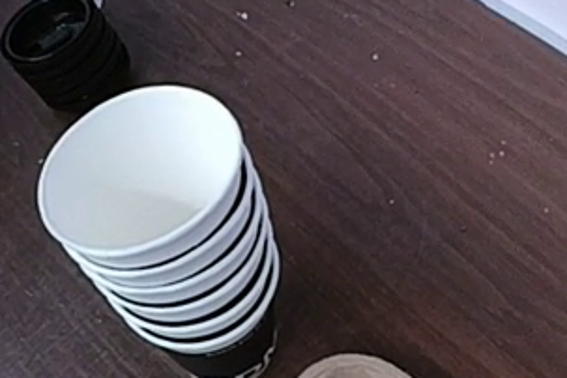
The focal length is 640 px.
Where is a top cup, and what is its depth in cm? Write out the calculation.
Position in the image: (141, 180)
Edges: (72, 248), (219, 101)
Span in the image = sqrt((219 - 72)^2 + (248 - 101)^2) = 208 px
True span ≈ 8.6 cm
Depth = focal length * true span / span in the image = 640 * 8.6 / 208 = 26.5 cm
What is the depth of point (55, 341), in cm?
44.8
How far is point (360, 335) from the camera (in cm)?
40.7
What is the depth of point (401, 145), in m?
0.471
